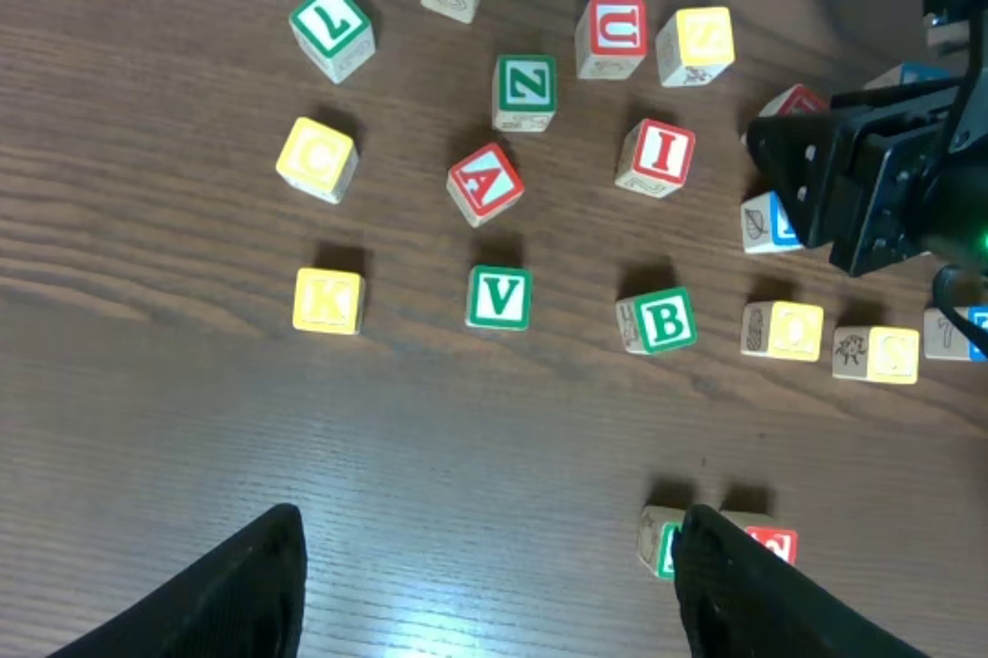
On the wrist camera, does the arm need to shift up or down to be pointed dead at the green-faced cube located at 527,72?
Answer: Up
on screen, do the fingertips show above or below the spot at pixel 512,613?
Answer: Above
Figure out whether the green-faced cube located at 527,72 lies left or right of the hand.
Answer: Right
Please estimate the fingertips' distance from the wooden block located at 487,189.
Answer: 23.1 centimeters
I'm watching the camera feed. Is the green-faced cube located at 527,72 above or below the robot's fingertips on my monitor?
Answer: Above
